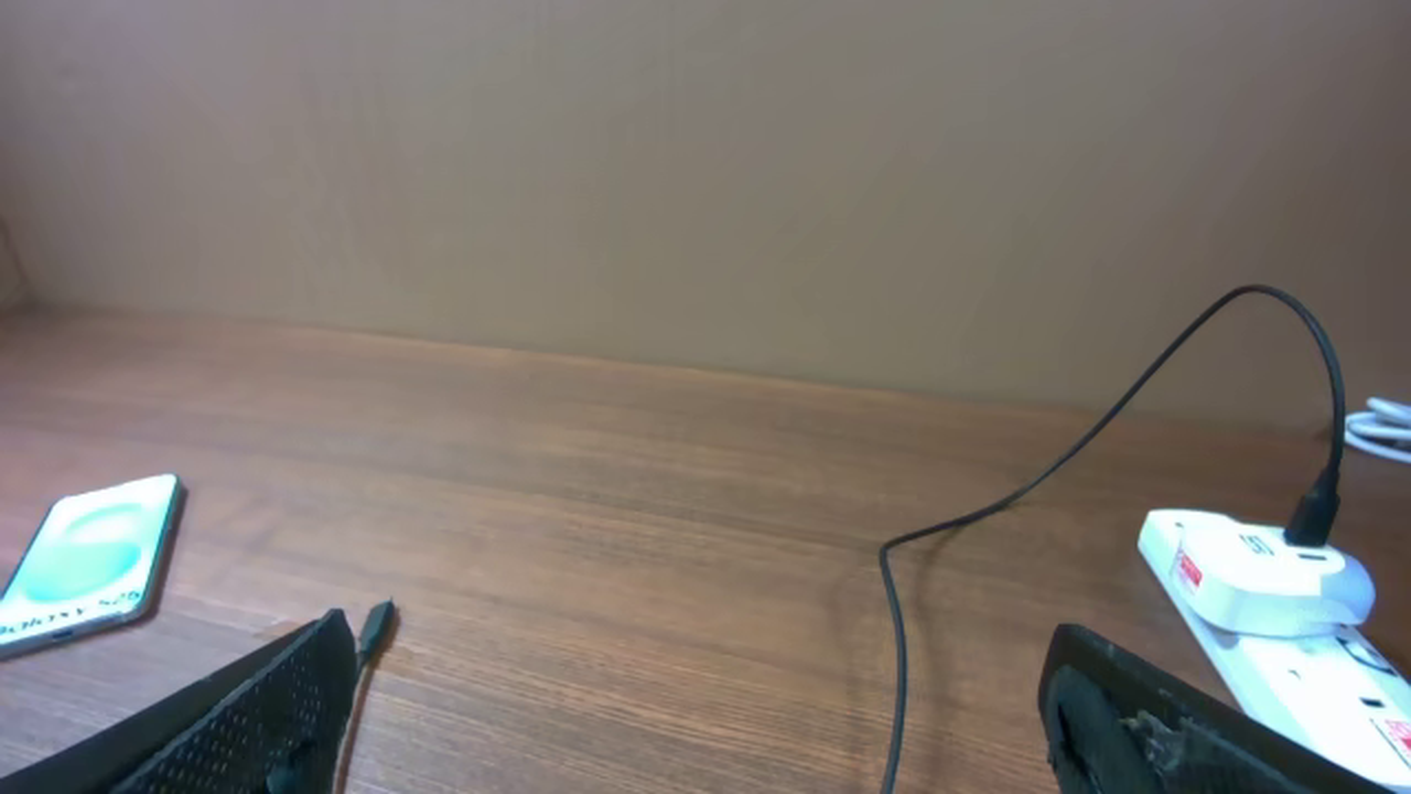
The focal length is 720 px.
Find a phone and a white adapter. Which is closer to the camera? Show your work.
Phone: pixel (84, 583), depth: about 37.8 cm
White adapter: pixel (1271, 598), depth: about 30.5 cm
Compare the depths: 30.5 < 37.8
Closer to the camera: white adapter
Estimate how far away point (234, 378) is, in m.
0.64
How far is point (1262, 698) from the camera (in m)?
0.30
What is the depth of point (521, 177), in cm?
62.9
